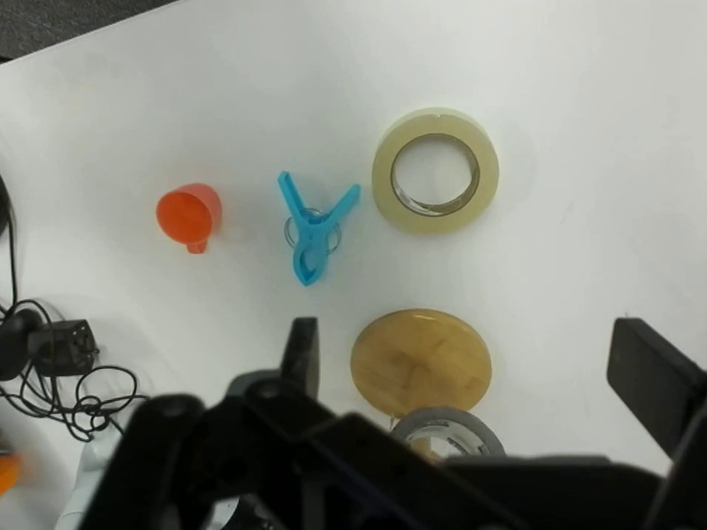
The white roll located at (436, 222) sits 527 mm from the camera.
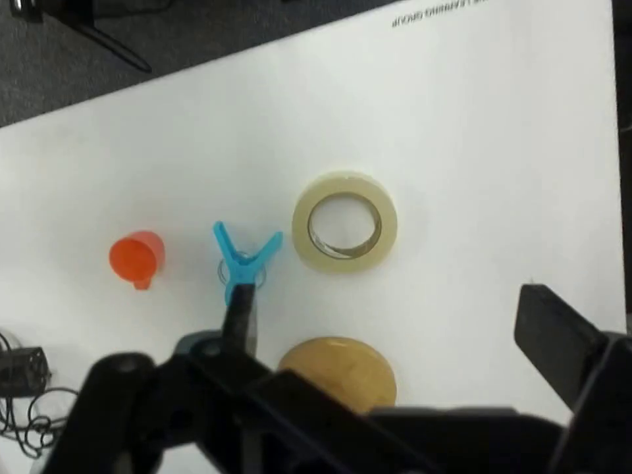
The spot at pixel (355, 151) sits 522 mm from the camera.
